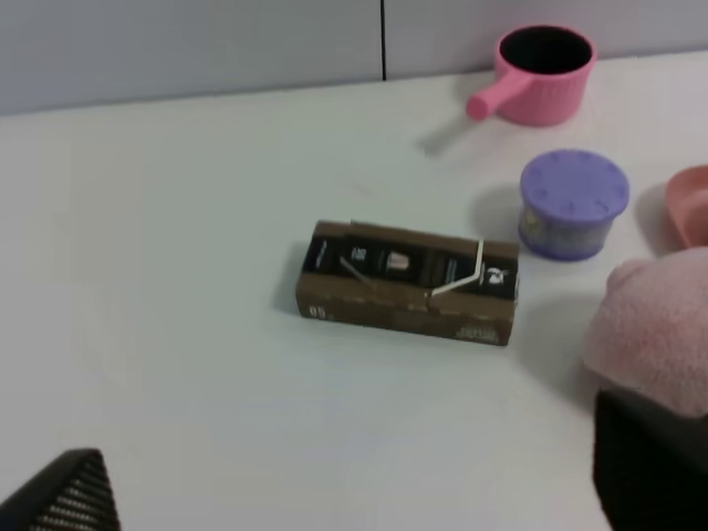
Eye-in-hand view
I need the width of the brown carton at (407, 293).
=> Just about 7.7cm.
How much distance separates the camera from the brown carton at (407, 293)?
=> Around 47.3cm.
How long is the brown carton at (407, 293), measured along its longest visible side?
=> About 15.5cm.
